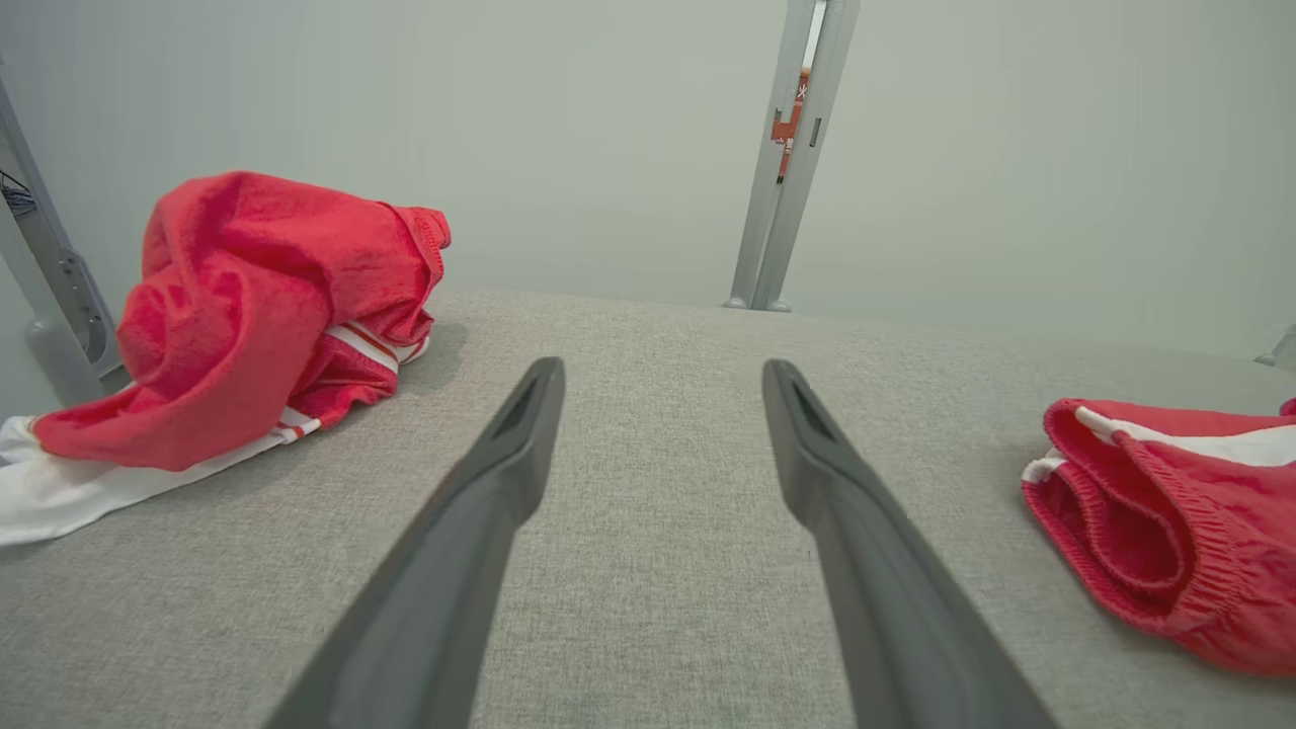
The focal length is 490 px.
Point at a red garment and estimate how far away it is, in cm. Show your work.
Pixel: (286, 259)
Edge pixels: (216, 454), (274, 178)
Apparent span = √((274 - 216)² + (454 - 178)²) = 282 px
Actual span ≈ 13.1 cm
Distance from the camera = focal length · actual span / apparent span = 490 · 13.1 / 282 = 22.8 cm
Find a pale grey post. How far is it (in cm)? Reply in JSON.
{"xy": [838, 36], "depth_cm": 57.5}
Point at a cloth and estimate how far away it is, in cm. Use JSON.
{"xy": [1158, 487], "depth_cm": 19.6}
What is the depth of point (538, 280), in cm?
72.0
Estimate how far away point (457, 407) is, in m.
0.28
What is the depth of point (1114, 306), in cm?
76.3
